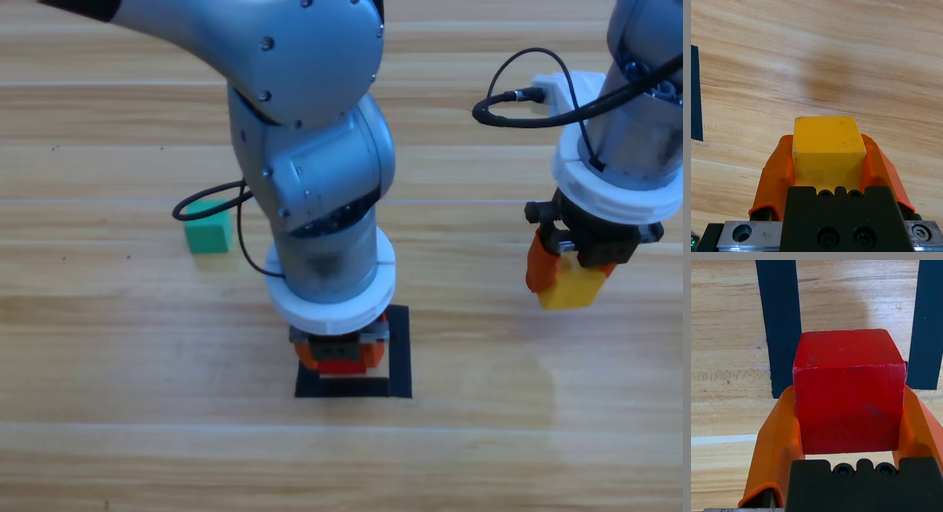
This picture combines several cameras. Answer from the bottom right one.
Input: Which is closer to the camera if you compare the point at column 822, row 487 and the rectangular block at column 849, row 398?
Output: the point at column 822, row 487
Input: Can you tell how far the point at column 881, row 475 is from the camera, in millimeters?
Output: roughly 76 mm
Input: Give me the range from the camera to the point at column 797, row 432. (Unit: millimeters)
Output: roughly 107 mm
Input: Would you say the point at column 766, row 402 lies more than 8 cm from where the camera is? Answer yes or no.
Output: yes
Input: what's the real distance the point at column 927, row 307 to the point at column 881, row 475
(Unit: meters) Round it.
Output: roughly 0.11 m
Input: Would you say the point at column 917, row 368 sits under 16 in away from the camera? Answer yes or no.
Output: yes
